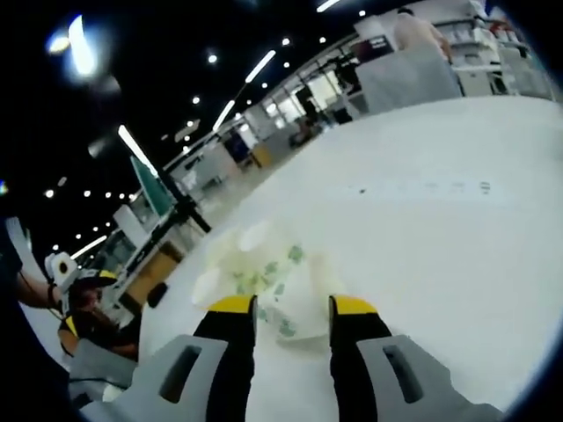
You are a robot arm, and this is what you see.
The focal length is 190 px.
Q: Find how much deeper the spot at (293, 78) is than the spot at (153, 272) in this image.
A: 281.2 centimeters
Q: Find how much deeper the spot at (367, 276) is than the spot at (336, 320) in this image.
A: 9.0 centimeters
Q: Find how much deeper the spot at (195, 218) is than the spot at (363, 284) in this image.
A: 54.9 centimeters
